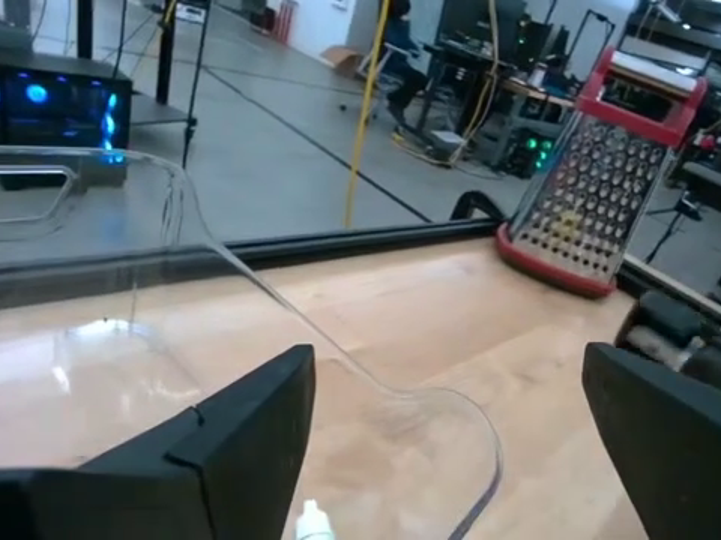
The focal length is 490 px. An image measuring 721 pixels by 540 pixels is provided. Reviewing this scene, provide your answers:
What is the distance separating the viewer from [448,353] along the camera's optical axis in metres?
0.38

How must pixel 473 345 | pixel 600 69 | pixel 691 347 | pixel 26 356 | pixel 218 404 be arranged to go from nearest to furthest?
1. pixel 218 404
2. pixel 691 347
3. pixel 26 356
4. pixel 473 345
5. pixel 600 69

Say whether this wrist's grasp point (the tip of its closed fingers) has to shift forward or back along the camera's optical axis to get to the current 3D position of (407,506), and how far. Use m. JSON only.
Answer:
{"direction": "forward", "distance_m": 0.144}

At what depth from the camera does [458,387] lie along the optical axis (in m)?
0.35

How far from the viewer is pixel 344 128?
4.49 metres

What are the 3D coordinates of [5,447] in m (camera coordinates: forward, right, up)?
(0.227, -0.156, -0.079)

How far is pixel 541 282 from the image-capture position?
0.56 meters

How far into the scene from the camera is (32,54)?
7.116ft

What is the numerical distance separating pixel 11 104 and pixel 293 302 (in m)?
2.22

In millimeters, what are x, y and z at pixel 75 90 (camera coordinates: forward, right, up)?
(2130, -1177, 747)

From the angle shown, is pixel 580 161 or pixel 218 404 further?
pixel 580 161

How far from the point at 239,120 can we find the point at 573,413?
377.7 cm

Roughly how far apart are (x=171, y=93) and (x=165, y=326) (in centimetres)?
378.4

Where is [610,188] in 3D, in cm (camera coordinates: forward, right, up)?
(51.1, 27.4, 9.0)

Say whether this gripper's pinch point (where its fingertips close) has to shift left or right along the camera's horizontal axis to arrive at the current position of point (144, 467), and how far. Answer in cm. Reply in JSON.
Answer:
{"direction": "left", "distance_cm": 4.5}

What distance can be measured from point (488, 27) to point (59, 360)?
15.510ft

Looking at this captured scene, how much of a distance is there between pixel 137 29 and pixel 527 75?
3.17 m

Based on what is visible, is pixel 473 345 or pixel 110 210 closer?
pixel 110 210

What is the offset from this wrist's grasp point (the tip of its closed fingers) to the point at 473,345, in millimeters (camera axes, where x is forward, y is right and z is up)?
(295, 76, -44)

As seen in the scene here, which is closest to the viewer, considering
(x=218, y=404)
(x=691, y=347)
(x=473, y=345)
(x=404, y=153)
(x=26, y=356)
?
(x=218, y=404)

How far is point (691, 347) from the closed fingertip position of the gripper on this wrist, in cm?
20.1

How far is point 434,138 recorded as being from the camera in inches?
174.42

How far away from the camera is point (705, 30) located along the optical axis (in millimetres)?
4119

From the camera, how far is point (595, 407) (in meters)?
0.10

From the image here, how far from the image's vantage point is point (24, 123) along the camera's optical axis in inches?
82.16

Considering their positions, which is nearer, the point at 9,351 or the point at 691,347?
the point at 691,347

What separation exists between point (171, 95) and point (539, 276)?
3.65 meters
